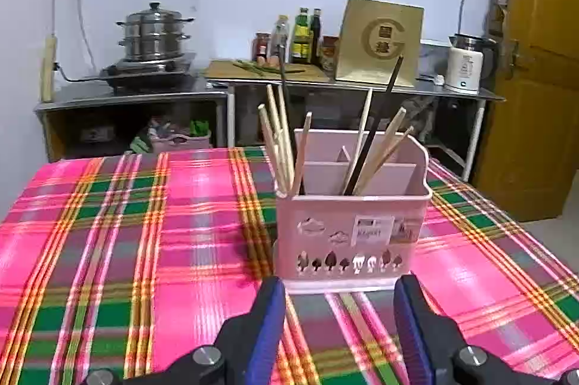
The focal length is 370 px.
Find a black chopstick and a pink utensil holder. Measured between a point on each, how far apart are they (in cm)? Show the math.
Black chopstick: at (364, 151), depth ≈ 31.8 cm
Pink utensil holder: at (334, 242), depth ≈ 34.3 cm
Gap in the image plane ≈ 8.7 cm
Depth gap = 34.3 - 31.8 = 2.5 cm
Straight-line distance = √(gap in the image plane² + depth gap²) = √(8.7² + 2.5²) = 9.1 cm
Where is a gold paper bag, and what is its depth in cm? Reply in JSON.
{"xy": [377, 33], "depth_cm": 119.2}
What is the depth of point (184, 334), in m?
0.290
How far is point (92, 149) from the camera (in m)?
1.182
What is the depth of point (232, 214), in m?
0.474
